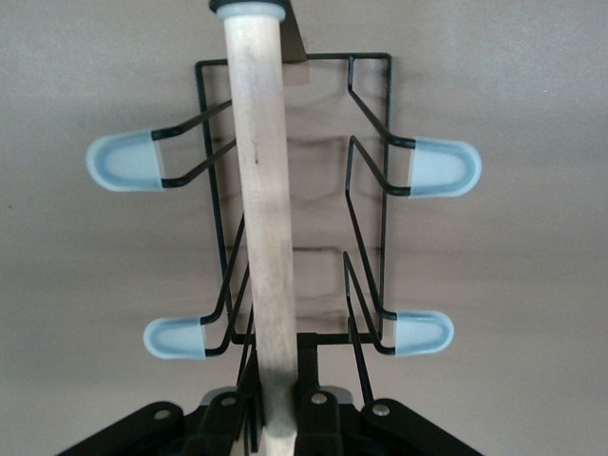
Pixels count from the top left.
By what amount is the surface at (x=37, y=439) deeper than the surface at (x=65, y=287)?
~6.7 cm.
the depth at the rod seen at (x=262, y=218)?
~10.6 cm.
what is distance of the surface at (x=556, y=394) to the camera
~34.2 cm.
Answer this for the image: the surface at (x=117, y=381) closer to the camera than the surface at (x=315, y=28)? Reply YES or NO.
NO.
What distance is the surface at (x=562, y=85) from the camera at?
~24.7 cm.
